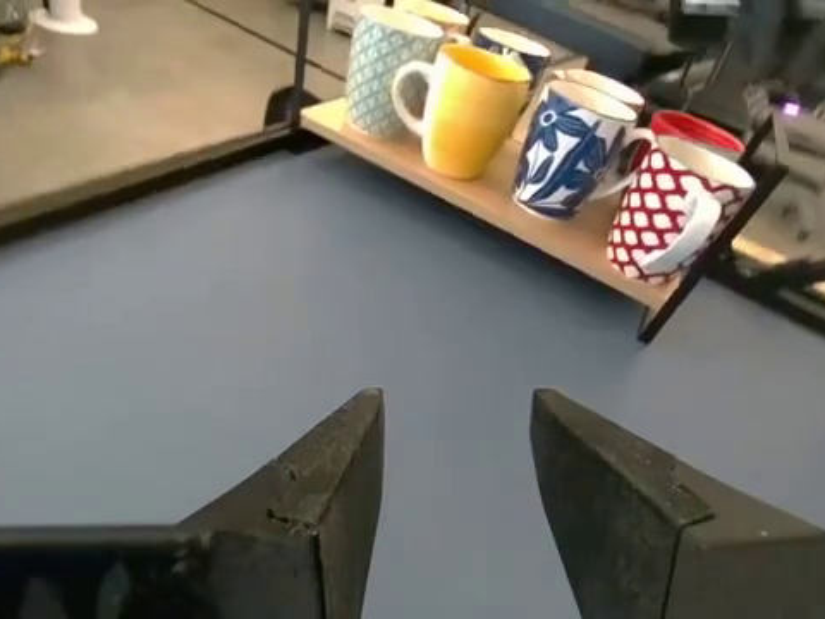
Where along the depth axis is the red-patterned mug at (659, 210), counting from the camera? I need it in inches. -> approx. 16.8 in
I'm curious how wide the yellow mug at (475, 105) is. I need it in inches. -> approx. 4.6 in
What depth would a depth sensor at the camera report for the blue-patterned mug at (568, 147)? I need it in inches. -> approx. 18.5 in
